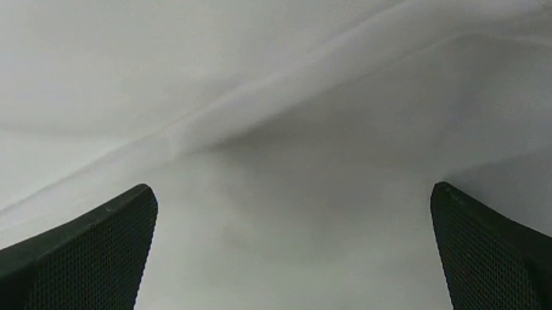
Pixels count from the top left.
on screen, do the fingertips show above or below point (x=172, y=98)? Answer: below
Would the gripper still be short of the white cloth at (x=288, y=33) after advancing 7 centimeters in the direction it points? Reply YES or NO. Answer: NO
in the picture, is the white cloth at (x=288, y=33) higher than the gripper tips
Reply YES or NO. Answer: YES
